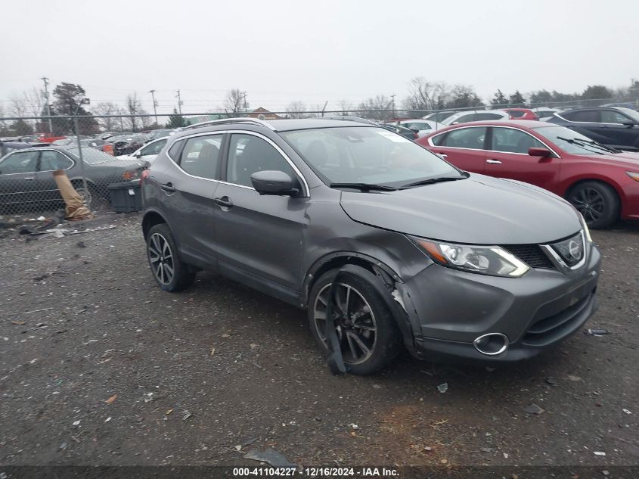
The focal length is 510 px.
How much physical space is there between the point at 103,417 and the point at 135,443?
0.43m

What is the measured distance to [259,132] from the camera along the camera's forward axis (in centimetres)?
437

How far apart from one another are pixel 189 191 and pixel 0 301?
8.79ft

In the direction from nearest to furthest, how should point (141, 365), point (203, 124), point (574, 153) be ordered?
point (141, 365)
point (203, 124)
point (574, 153)

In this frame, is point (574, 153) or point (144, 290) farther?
point (574, 153)

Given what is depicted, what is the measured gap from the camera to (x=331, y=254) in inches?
139

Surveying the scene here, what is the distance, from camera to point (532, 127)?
25.8 feet

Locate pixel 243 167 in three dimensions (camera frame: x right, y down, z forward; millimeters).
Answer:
(-652, -620, 4441)

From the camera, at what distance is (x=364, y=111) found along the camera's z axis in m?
14.7

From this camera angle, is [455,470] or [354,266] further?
[354,266]

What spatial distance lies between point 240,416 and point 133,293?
2.92 meters

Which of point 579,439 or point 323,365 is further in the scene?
point 323,365

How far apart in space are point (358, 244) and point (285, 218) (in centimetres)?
75

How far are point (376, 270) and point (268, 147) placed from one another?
1.55 m

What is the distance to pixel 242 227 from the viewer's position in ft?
14.1

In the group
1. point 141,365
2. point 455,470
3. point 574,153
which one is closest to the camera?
point 455,470

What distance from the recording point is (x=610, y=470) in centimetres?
260

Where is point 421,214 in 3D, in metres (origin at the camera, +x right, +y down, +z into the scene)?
(0.65, -0.16, 3.27)

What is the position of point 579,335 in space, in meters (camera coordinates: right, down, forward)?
(2.03, 0.75, 4.02)

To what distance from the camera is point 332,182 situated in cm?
381

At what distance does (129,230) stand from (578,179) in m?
7.21

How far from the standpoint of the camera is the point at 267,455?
9.41 feet

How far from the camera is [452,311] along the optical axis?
3002mm
